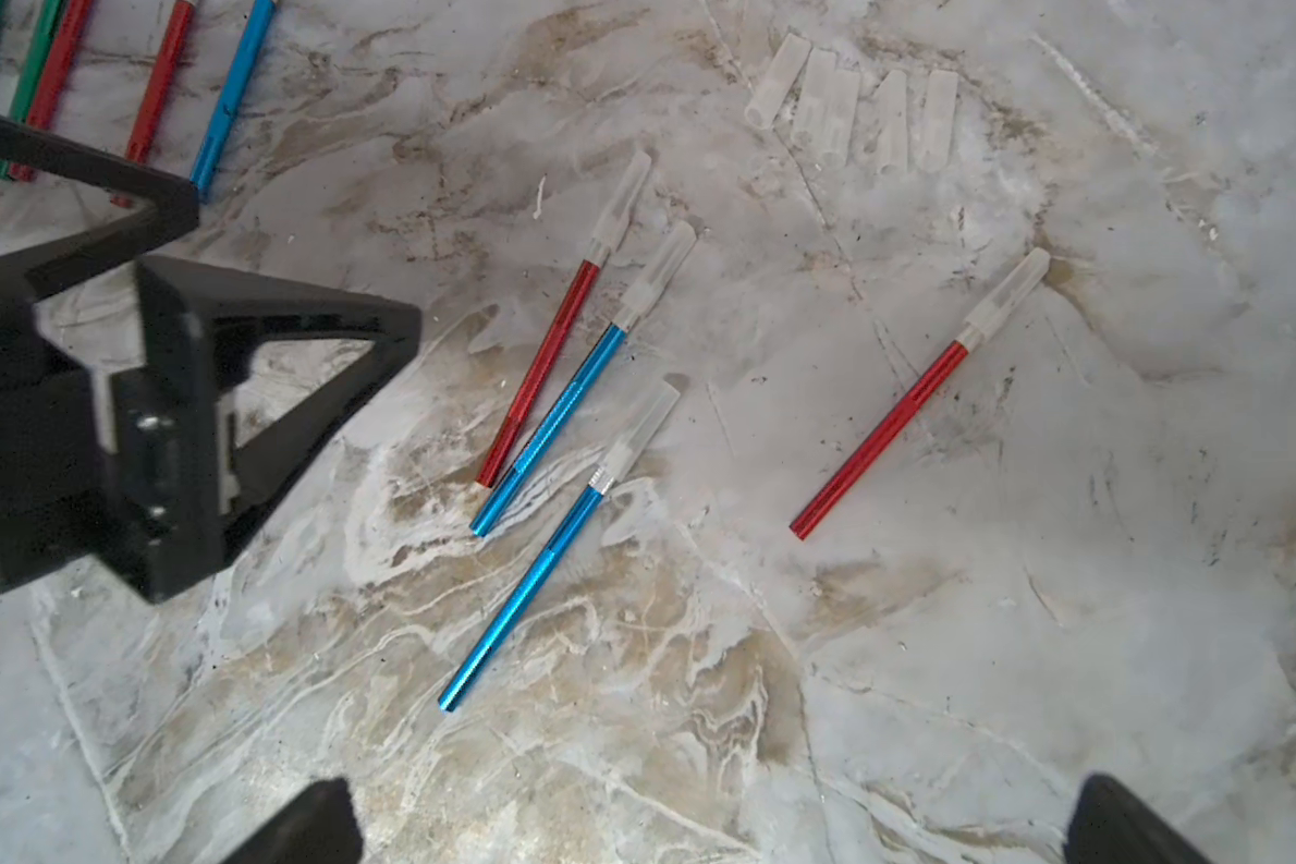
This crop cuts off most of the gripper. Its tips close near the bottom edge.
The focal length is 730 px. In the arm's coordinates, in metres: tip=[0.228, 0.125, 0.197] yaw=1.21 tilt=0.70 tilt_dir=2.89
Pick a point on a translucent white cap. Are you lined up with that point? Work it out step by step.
Translucent white cap: at (1024, 278)
Going straight down, the gripper lands at: (760, 672)
Gap right in the picture ≈ 0.102 m
Gap up in the picture ≈ 0.139 m
Picture right, in the arm's axes = (cos(yaw), sin(yaw)) = (cos(1.21), sin(1.21)) = (0.353, 0.936)
Picture up, in the arm's axes = (-sin(yaw), cos(yaw)) = (-0.936, 0.353)
Move = gap right × picture right + gap up × picture up = 0.102 × (0.353, 0.936) + 0.139 × (-0.936, 0.353) = (-0.094, 0.145) m
Goal = tip + move = (0.228, 0.125) + (-0.094, 0.145) = (0.134, 0.270) m
Distance to move = √((-0.094)² + 0.145²) = 0.173 m
Lined up (within 0.02 m)? 0.173 ≥ 0.02, so no
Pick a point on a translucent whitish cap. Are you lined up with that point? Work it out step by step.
Translucent whitish cap: at (646, 291)
Going straight down, the gripper lands at: (760, 672)
Gap right in the picture ≈ -0.045 m
Gap up in the picture ≈ 0.137 m
Picture right, in the arm's axes = (cos(yaw), sin(yaw)) = (cos(1.21), sin(1.21)) = (0.353, 0.936)
Picture up, in the arm's axes = (-sin(yaw), cos(yaw)) = (-0.936, 0.353)
Move = gap right × picture right + gap up × picture up = -0.045 × (0.353, 0.936) + 0.137 × (-0.936, 0.353) = (-0.144, 0.006) m
Goal = tip + move = (0.228, 0.125) + (-0.144, 0.006) = (0.084, 0.131) m
Distance to move = √((-0.144)² + 0.006²) = 0.144 m
Lined up (within 0.02 m)? 0.144 ≥ 0.02, so no
